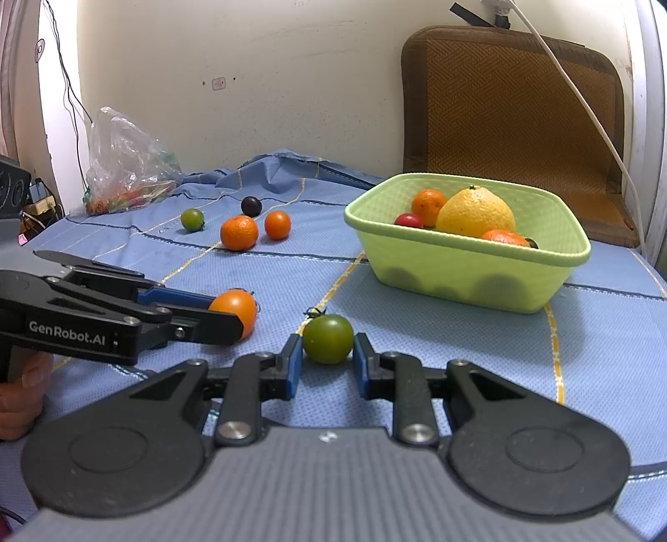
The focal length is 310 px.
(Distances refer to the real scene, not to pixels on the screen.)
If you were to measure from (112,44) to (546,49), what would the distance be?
37.36 inches

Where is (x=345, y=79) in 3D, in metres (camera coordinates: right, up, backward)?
(0.031, 0.309, -0.443)

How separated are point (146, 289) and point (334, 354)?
126 millimetres

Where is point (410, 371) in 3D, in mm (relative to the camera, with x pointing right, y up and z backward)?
(25, -31, -87)

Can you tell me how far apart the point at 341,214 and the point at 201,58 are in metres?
0.463

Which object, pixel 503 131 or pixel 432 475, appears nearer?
pixel 432 475

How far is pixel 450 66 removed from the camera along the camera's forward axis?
353 millimetres

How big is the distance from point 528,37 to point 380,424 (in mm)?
515

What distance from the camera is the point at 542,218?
0.254 metres

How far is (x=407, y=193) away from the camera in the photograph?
32.0 centimetres

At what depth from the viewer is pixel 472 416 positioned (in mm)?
60

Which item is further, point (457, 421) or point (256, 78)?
point (256, 78)

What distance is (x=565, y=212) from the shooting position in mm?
206

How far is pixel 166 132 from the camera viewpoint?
607mm

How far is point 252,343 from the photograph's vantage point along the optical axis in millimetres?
185

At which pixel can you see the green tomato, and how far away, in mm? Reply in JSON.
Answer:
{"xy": [328, 339], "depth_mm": 142}

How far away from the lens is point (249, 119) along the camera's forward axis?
0.534 meters

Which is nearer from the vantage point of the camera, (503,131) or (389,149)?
(503,131)
